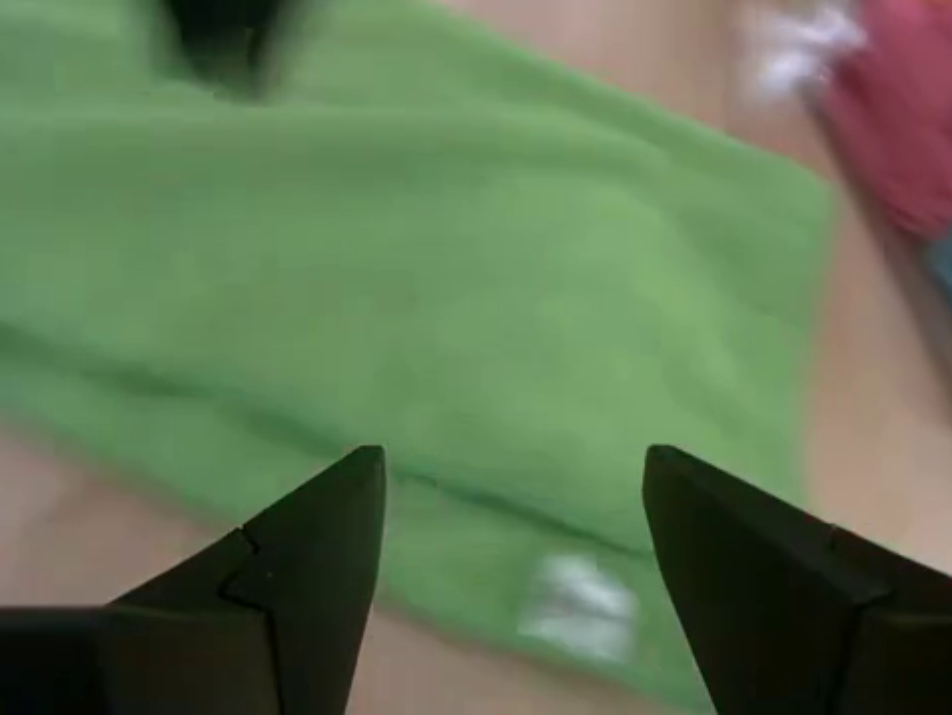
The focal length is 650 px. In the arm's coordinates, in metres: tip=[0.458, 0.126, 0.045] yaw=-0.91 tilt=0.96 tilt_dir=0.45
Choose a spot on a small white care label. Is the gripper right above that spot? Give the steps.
Small white care label: at (581, 612)
Where the gripper would land: (442, 555)
Offset right in the picture ≈ 0.035 m
Offset up in the picture ≈ -0.011 m
Picture right, in the arm's axes = (cos(yaw), sin(yaw)) = (cos(-0.91), sin(-0.91)) = (0.614, -0.790)
Picture up, in the arm's axes = (-sin(yaw), cos(yaw)) = (0.790, 0.614)
Move = offset right · picture right + offset up · picture up = 0.035 · (0.614, -0.790) + (-0.011) · (0.790, 0.614) = (0.013, -0.034) m
Target = tip + move = (0.458, 0.126) + (0.013, -0.034) = (0.471, 0.092) m
Distance to move = √(0.013² + (-0.034)²) = 0.036 m
Lined up (within 0.02 m)? 0.036 ≥ 0.02, so no
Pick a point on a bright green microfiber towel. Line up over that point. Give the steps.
Bright green microfiber towel: at (450, 262)
Where the gripper would land: (442, 555)
Offset right in the picture ≈ -0.001 m
Offset up in the picture ≈ 0.087 m
Picture right, in the arm's axes = (cos(yaw), sin(yaw)) = (cos(-0.91), sin(-0.91)) = (0.614, -0.790)
Picture up, in the arm's axes = (-sin(yaw), cos(yaw)) = (0.790, 0.614)
Move = offset right · picture right + offset up · picture up = -0.001 · (0.614, -0.790) + 0.087 · (0.790, 0.614) = (0.068, 0.054) m
Target = tip + move = (0.458, 0.126) + (0.068, 0.054) = (0.526, 0.180) m
Distance to move = √(0.068² + 0.054²) = 0.087 m
Lined up before the move (within 0.02 m)? 0.087 ≥ 0.02, so no
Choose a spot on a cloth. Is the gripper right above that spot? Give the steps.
Cloth: at (923, 102)
Where the gripper would land: (442, 555)
Offset right in the picture ≈ 0.177 m
Offset up in the picture ≈ 0.178 m
Picture right, in the arm's axes = (cos(yaw), sin(yaw)) = (cos(-0.91), sin(-0.91)) = (0.614, -0.790)
Picture up, in the arm's axes = (-sin(yaw), cos(yaw)) = (0.790, 0.614)
Move = offset right · picture right + offset up · picture up = 0.177 · (0.614, -0.790) + 0.178 · (0.790, 0.614) = (0.249, -0.031) m
Target = tip + move = (0.458, 0.126) + (0.249, -0.031) = (0.707, 0.095) m
Distance to move = √(0.249² + (-0.031)²) = 0.251 m
Lined up (within 0.02 m)? 0.251 ≥ 0.02, so no
